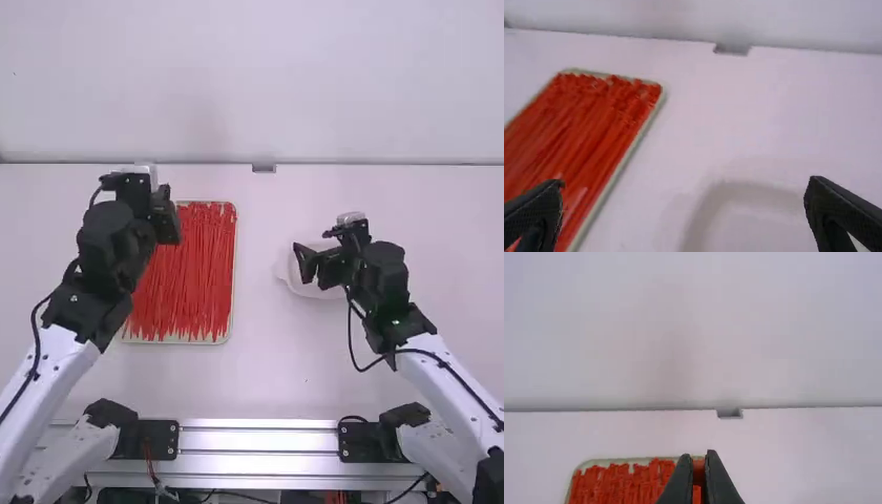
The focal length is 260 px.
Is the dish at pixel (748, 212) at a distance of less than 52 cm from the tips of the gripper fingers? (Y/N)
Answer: Y.
